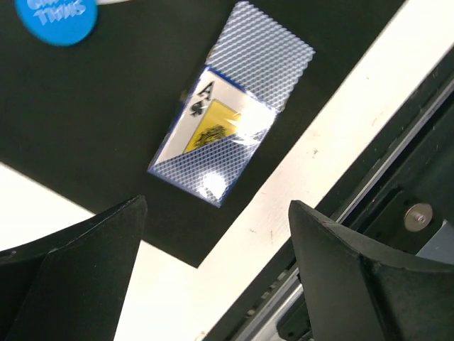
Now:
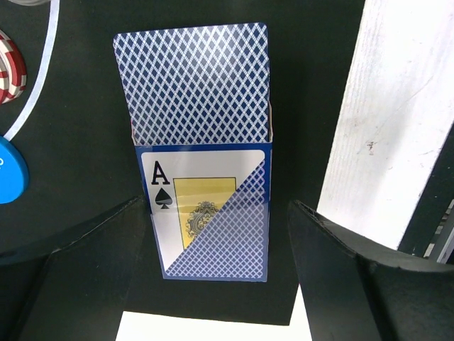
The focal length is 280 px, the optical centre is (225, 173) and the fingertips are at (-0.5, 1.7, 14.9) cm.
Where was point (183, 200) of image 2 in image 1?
[208, 117]
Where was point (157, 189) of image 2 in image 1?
[198, 99]
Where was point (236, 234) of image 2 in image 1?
[220, 162]
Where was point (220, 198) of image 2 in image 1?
[231, 129]
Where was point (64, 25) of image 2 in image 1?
out of view
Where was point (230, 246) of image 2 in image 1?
[211, 168]
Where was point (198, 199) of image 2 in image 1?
[218, 122]
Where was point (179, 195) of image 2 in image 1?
[208, 112]
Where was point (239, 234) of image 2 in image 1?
[222, 163]
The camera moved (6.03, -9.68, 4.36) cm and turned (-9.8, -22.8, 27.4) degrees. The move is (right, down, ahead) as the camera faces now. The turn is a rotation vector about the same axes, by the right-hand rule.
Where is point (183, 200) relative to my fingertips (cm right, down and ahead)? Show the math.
In image 1: (208, 117)
Lens distortion: small
With the camera's turn undone = (208, 117) rotated by (9.8, 22.8, -27.4) degrees = (282, 51)
Shift in y = 51 - 200 = -149 px
Pixels from centre = 51 - 173 = -122 px
Depth = (focal length · move down - pixels from centre · move ahead) / shift = (280 · (-9.68) - (-122) · 4.36) / (-149) = (-2710.4 - (-531.92)) / (-149) = -2178.48 / (-149) = 14.6 cm
Right of the camera = (x - centre x) · depth / focal length = (183 - 225) · 14.6 / 280 = -2.2 cm
Down from the camera = (y - centre y) · depth / focal length = (200 - 173) · 14.6 / 280 = 1.4 cm
Offset = (right, down, depth) - fingertips = (-2.2, 1.4, 14.6) - (-0.5, 1.7, 14.9) = (-1.7, -0.3, -0.3) cm
Is that point where the fingertips would close? yes
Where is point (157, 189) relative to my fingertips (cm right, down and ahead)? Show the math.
In image 1: (198, 99)
Lens distortion: small
With the camera's turn undone = (198, 99) rotated by (9.8, 22.8, -27.4) degrees = (263, 40)
Shift in y = 40 - 189 = -149 px
Pixels from centre = 40 - 173 = -133 px
Depth = (focal length · move down - pixels from centre · move ahead) / shift = (280 · (-9.68) - (-133) · 4.36) / (-149) = (-2710.4 - (-579.88)) / (-149) = -2130.52 / (-149) = 14.3 cm
Right of the camera = (x - centre x) · depth / focal length = (157 - 225) · 14.3 / 280 = -3.5 cm
Down from the camera = (y - centre y) · depth / focal length = (189 - 173) · 14.3 / 280 = 0.8 cm
Offset = (right, down, depth) - fingertips = (-3.5, 0.8, 14.3) - (-0.5, 1.7, 14.9) = (-3.0, -0.9, -0.6) cm
Is that point where the fingertips would close? maybe
